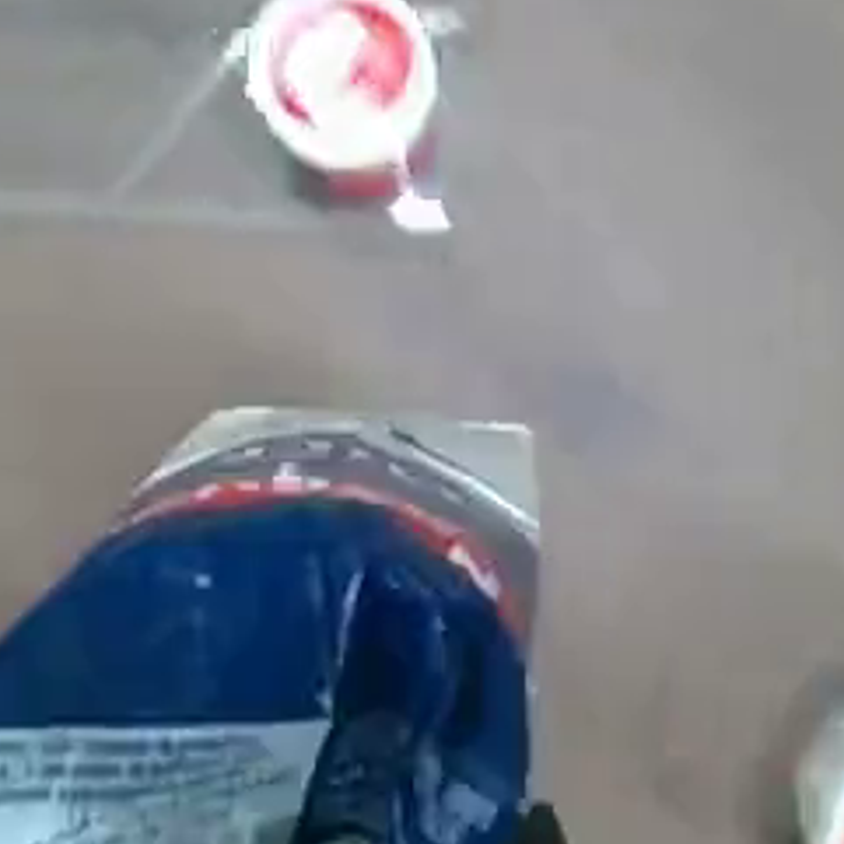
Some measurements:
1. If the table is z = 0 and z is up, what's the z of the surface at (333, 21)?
11.2 centimetres.
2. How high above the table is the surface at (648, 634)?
0.0 centimetres.
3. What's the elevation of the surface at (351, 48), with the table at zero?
11.2 centimetres.
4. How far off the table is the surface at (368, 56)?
11.2 centimetres.
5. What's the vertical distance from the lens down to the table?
52.8 centimetres.
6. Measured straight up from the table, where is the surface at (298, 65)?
11.2 centimetres.
